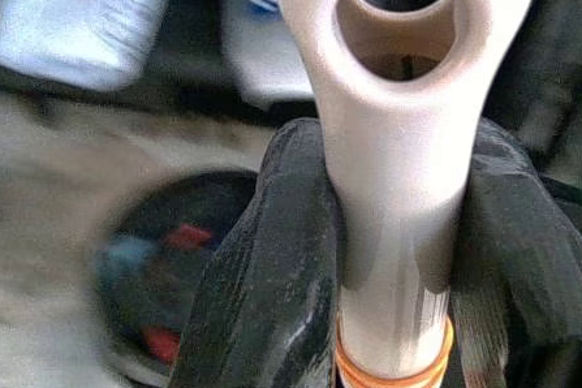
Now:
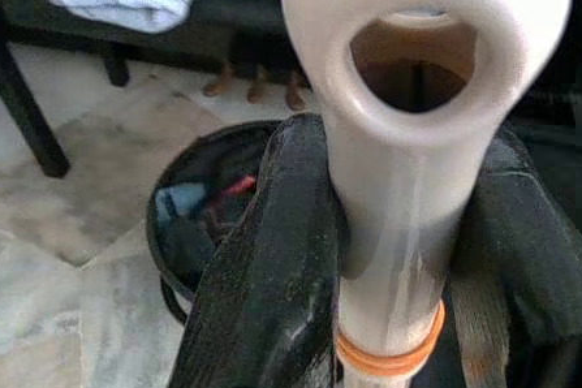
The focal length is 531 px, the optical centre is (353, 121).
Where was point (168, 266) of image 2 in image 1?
[113, 325]
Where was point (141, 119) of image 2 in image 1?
[74, 163]
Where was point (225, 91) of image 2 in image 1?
[164, 132]
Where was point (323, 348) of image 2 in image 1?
on the gripper
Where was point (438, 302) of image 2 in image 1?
on the gripper
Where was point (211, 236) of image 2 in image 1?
[158, 291]
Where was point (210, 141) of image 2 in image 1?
[153, 192]
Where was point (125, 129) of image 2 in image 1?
[57, 174]
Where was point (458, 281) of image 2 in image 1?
on the gripper
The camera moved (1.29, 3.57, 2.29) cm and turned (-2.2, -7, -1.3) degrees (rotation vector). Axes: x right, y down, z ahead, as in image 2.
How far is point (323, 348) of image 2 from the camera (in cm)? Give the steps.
In image 1: it moves with the camera, so can't triangulate
Depth ≈ 6.0 cm
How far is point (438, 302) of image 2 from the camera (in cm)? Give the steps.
In image 1: it moves with the camera, so can't triangulate
Depth ≈ 9.8 cm
